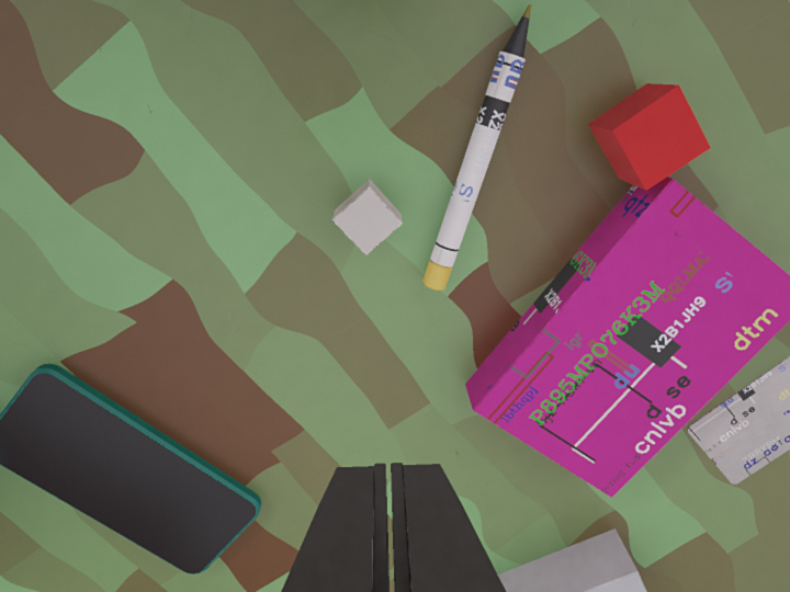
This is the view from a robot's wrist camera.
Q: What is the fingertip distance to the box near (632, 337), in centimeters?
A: 21.9
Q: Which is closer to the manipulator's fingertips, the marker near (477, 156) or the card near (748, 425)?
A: marker
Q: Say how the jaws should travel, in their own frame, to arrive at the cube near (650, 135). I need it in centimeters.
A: right by 11.3, up by 5.2, forward by 17.1
